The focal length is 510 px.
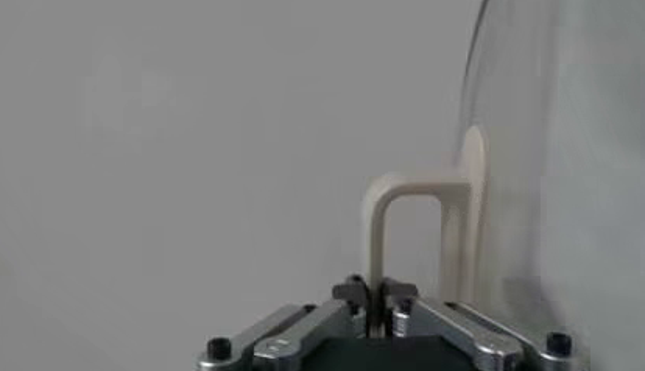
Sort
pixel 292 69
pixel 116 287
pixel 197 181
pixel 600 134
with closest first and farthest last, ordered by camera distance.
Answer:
pixel 600 134 < pixel 292 69 < pixel 197 181 < pixel 116 287

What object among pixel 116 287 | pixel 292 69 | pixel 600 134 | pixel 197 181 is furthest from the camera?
pixel 116 287

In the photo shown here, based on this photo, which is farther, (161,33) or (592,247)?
(161,33)

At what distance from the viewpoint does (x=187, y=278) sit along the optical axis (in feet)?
2.033

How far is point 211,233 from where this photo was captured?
0.602m

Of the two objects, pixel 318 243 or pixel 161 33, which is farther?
pixel 318 243

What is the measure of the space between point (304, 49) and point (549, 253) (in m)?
0.326

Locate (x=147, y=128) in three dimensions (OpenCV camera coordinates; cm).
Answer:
(-19.4, -6.3, 57.5)

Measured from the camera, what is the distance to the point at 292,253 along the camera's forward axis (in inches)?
23.67

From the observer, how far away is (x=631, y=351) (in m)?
0.341

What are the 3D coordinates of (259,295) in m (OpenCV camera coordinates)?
(-0.074, 0.130, 0.618)

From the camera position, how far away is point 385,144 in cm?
55.9

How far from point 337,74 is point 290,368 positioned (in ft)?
1.390

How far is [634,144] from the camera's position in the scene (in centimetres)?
34.1

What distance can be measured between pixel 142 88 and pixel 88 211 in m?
0.161

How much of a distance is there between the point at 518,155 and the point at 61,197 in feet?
1.716

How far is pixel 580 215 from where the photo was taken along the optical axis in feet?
1.416

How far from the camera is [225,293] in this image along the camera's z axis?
622mm

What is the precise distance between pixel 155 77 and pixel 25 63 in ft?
0.470

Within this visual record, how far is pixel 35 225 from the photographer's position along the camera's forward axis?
0.616m

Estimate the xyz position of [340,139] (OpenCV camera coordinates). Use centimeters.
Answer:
(2.0, -5.1, 56.2)

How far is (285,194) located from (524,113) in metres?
0.280
